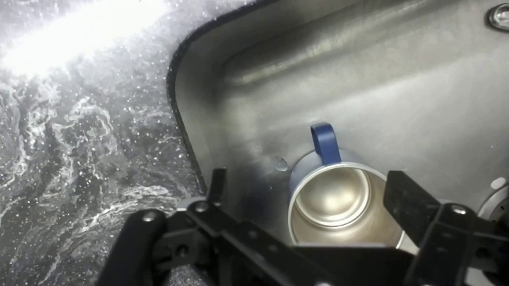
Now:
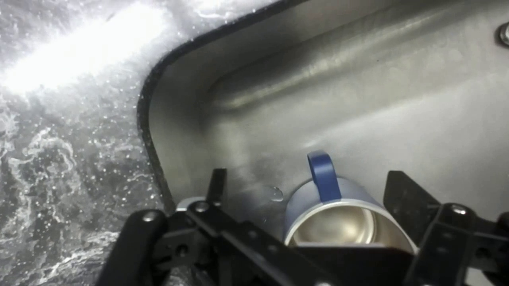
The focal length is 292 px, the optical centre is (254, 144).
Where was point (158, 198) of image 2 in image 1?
[186, 157]
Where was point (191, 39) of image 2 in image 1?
[214, 19]
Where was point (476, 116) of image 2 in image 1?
[464, 93]
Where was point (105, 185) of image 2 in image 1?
[139, 146]
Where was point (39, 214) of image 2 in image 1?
[81, 172]
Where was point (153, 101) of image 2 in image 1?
[179, 73]
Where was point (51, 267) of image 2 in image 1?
[92, 218]
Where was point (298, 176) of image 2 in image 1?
[301, 147]
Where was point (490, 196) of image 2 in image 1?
[474, 165]
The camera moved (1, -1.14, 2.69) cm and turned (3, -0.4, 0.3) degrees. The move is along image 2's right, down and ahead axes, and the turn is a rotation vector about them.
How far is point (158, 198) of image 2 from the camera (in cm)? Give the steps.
Match in image 1: (186, 157)
Lens distortion: small
Corrected for the turn = (186, 157) rotated by (-3, 0.4, -0.3) degrees = (188, 173)
Shift in x = 188 - 158 = 30 px
Pixels from centre = 188 - 254 = -66 px
Depth = (focal length * move right - pixels from centre * move ahead) / shift = (292 * 1 - (-66) * 2.69) / 30 = (292 - (-177.54)) / 30 = 469.54 / 30 = 15.7 cm
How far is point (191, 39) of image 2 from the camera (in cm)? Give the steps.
Match in image 1: (214, 19)
Lens distortion: small
Corrected for the turn = (214, 19) rotated by (-3, 0.4, -0.3) degrees = (216, 37)
Shift in x = 216 - 191 = 25 px
Pixels from centre = 216 - 254 = -38 px
Depth = (focal length * move right - pixels from centre * move ahead) / shift = (292 * 1 - (-38) * 2.69) / 25 = (292 - (-102.22)) / 25 = 394.22 / 25 = 15.8 cm
